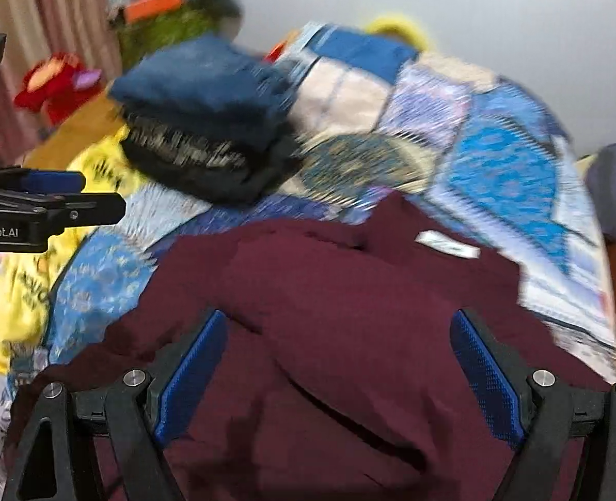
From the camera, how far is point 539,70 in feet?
3.008

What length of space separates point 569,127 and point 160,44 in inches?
77.04

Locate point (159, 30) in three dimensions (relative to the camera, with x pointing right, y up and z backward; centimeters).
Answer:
(-70.8, 97.2, -106.9)

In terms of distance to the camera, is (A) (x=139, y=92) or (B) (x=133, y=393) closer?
(B) (x=133, y=393)

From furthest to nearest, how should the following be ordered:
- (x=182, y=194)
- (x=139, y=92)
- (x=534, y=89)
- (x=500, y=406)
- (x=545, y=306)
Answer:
(x=534, y=89)
(x=182, y=194)
(x=139, y=92)
(x=545, y=306)
(x=500, y=406)

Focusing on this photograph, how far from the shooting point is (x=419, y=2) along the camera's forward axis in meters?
0.958

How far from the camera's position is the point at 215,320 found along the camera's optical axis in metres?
0.101

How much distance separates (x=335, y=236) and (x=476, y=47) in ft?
4.167

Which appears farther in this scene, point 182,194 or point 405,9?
point 405,9

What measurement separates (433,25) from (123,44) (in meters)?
1.495

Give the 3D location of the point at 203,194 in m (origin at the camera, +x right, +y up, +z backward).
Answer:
(-0.151, 0.078, -0.434)

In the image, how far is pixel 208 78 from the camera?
37.4cm

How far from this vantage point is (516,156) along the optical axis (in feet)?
1.548

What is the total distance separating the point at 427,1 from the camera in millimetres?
939

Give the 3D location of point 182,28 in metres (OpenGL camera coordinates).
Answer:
(-0.614, 1.006, -1.123)

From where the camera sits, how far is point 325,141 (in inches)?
19.90

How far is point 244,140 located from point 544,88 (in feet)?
4.441

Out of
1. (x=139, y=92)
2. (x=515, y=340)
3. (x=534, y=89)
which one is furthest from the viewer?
(x=534, y=89)

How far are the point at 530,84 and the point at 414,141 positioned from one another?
110.3cm

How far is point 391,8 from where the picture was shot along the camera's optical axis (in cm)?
102.5

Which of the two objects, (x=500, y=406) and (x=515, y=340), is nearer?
(x=500, y=406)

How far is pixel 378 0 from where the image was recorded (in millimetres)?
1020

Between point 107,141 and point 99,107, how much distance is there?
38.8 cm
